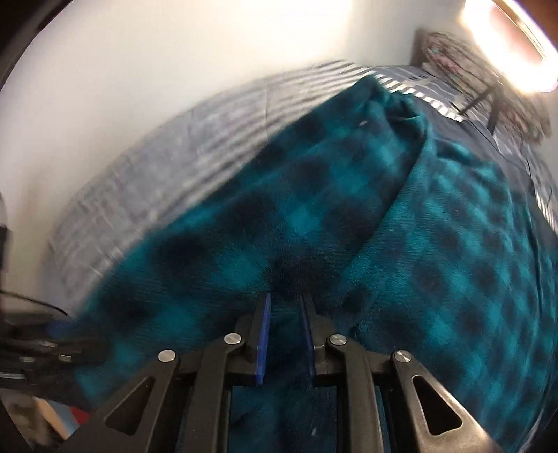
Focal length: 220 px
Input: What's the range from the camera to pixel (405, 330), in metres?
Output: By my estimate, pixel (405, 330) is 0.115 m from the camera.
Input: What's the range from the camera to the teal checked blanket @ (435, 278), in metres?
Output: By my estimate, the teal checked blanket @ (435, 278) is 0.129 m from the camera.
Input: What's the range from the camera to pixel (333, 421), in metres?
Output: By my estimate, pixel (333, 421) is 0.086 m from the camera.
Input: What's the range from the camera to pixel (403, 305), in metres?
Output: By my estimate, pixel (403, 305) is 0.123 m from the camera.
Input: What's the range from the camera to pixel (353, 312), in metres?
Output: By my estimate, pixel (353, 312) is 0.121 m from the camera.
